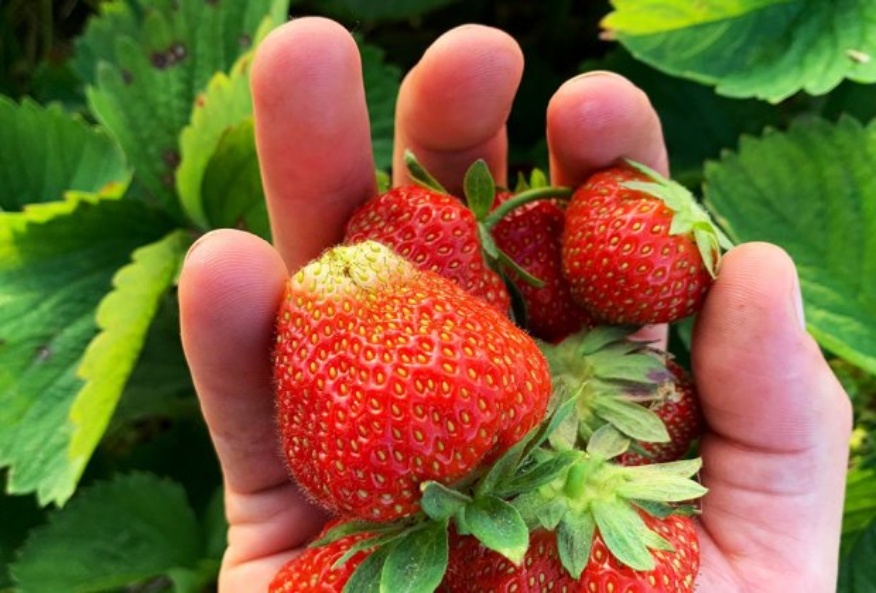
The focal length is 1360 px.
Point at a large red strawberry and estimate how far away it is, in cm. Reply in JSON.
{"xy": [396, 380], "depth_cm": 21.1}
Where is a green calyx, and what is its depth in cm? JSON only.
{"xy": [609, 503], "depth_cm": 21.8}
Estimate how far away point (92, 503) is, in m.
0.323
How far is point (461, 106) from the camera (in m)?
0.266
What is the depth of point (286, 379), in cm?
22.2
